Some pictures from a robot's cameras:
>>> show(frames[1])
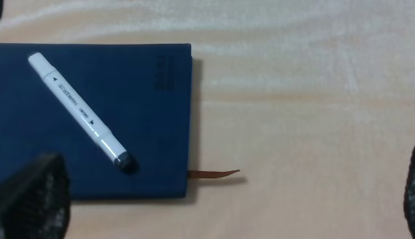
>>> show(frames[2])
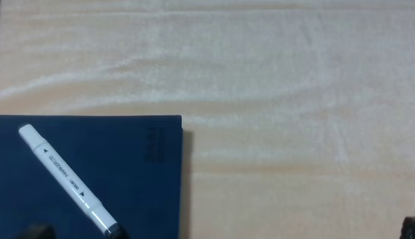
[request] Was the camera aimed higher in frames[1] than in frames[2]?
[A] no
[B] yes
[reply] A
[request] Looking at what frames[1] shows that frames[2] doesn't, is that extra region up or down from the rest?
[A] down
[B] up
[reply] A
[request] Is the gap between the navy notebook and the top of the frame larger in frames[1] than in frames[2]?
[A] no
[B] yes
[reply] A
